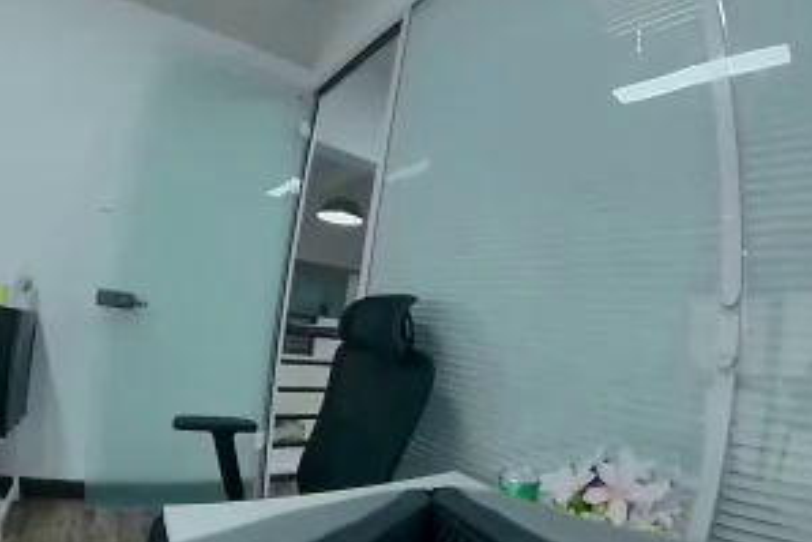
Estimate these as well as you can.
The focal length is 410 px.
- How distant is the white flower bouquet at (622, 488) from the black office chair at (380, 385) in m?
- about 0.714 metres
